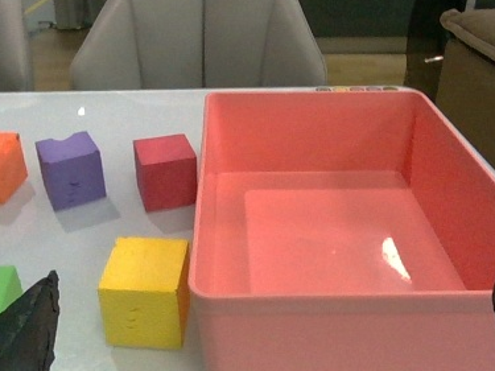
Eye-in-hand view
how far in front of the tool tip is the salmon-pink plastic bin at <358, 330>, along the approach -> approx. 15.9 cm
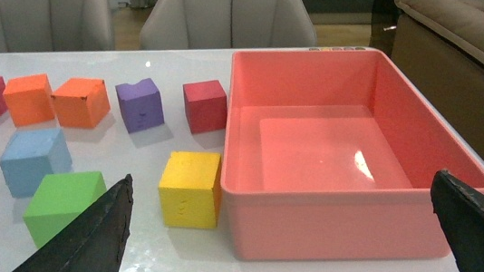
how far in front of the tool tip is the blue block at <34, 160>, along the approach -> approx. 26.0 cm
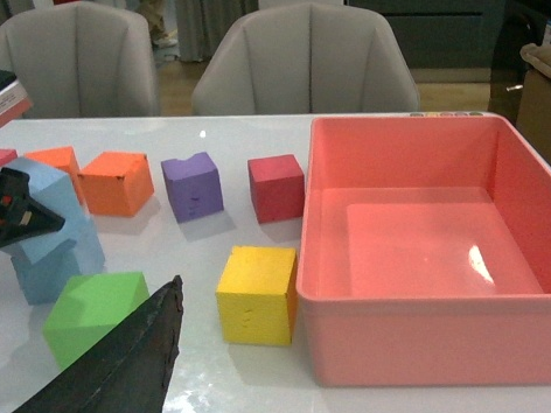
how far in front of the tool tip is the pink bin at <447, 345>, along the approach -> approx. 15.8 cm
